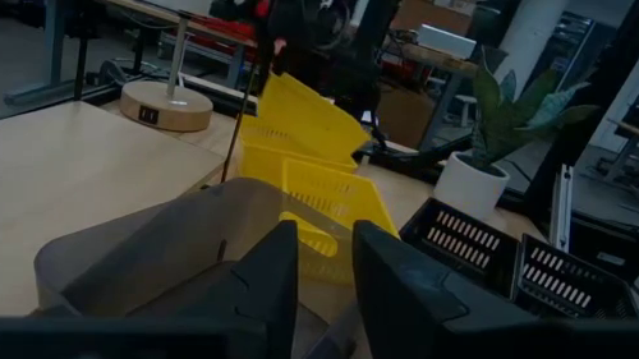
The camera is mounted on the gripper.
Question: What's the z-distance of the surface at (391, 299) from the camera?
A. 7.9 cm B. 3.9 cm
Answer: A. 7.9 cm

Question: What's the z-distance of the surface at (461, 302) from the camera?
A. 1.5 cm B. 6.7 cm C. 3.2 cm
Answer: B. 6.7 cm

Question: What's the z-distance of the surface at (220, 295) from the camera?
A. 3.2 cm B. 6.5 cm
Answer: B. 6.5 cm

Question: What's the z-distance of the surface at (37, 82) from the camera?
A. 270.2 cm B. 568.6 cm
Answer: A. 270.2 cm

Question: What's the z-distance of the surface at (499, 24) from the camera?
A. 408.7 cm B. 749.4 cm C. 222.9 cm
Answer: A. 408.7 cm

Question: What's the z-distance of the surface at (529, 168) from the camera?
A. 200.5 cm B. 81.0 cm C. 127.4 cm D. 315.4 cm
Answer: B. 81.0 cm

